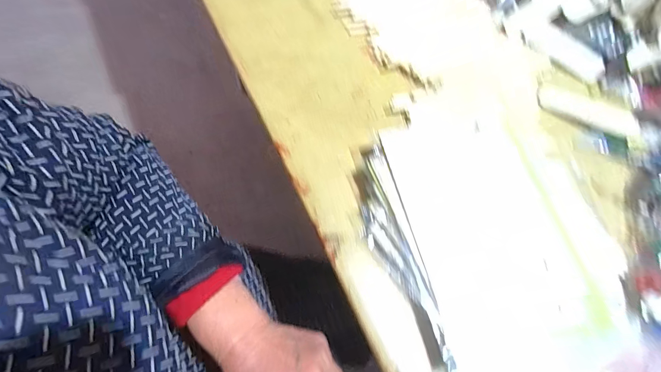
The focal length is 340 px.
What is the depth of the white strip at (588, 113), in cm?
38.8
